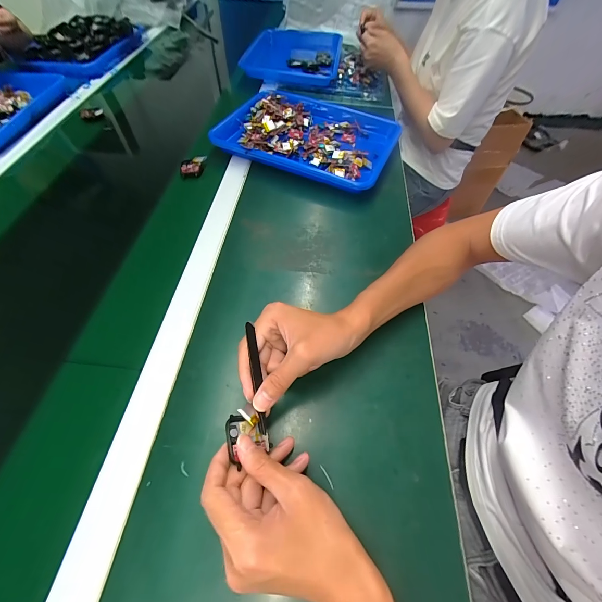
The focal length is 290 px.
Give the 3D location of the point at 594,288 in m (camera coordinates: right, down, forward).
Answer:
(0.255, -0.011, 0.252)

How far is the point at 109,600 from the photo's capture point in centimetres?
23.5

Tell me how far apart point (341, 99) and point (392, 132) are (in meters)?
0.186

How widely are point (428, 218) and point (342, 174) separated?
610 mm

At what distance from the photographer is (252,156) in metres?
0.536

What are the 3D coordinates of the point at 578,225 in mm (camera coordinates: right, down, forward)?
(247, -67, 258)

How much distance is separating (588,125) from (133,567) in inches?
118.49

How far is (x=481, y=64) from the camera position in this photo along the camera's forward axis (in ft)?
1.943

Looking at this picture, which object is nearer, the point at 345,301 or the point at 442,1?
the point at 345,301

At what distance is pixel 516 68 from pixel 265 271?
0.735 m

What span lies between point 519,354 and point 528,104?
65.53 inches

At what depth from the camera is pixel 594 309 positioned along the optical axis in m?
0.254

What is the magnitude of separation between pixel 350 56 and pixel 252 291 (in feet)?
2.805

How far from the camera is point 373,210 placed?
1.649 ft

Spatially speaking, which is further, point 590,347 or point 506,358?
point 506,358

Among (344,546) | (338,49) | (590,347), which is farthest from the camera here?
(338,49)

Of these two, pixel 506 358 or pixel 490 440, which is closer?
pixel 490 440

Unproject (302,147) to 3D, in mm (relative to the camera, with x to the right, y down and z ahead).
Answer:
(3, -298, 564)

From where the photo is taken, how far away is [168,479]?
277 millimetres

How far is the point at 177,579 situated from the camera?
0.242 metres

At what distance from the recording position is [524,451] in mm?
325

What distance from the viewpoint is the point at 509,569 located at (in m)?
0.352

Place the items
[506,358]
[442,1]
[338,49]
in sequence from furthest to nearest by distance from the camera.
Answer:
1. [506,358]
2. [338,49]
3. [442,1]
